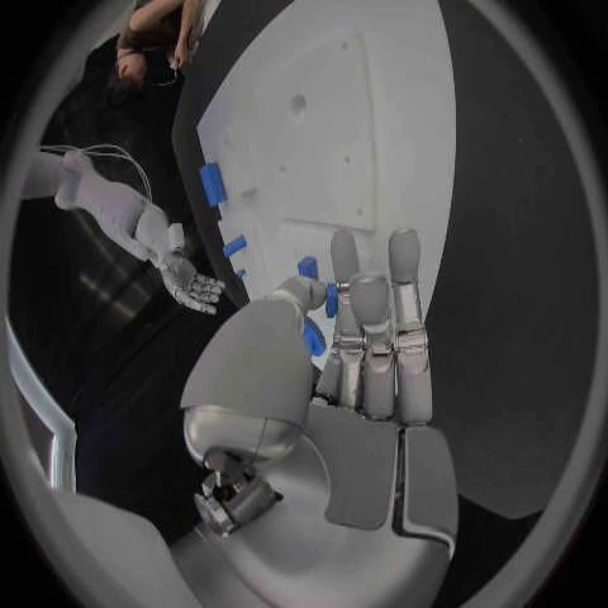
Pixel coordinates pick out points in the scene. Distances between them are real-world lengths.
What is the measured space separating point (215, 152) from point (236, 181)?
111 mm

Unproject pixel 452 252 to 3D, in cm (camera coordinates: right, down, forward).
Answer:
(9.5, -2.7, 8.4)

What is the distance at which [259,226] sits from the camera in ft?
0.75

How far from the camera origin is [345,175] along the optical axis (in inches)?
4.10

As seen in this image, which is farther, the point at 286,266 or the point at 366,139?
the point at 286,266

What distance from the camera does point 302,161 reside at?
0.12 metres

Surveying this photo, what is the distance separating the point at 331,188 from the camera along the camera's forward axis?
117 millimetres

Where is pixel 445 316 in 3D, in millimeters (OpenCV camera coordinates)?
(108, 7, 106)

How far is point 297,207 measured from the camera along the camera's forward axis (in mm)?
153

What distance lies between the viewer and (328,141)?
9.8 cm

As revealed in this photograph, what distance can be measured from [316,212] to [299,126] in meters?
0.06

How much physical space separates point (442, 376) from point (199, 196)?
0.62m

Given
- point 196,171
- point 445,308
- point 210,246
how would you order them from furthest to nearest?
point 210,246
point 196,171
point 445,308

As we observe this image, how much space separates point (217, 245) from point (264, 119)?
415mm

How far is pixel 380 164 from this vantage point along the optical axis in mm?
90

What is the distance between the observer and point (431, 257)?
94mm

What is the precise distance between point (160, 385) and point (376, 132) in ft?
4.75

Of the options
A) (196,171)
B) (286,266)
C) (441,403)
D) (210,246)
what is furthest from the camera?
(210,246)

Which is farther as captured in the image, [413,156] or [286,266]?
[286,266]

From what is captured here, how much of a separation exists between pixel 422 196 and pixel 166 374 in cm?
143.1

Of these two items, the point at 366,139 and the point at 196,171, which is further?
the point at 196,171

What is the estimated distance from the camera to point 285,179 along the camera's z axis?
14.6 centimetres

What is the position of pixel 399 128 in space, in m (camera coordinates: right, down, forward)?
(0.055, -0.082, 0.070)
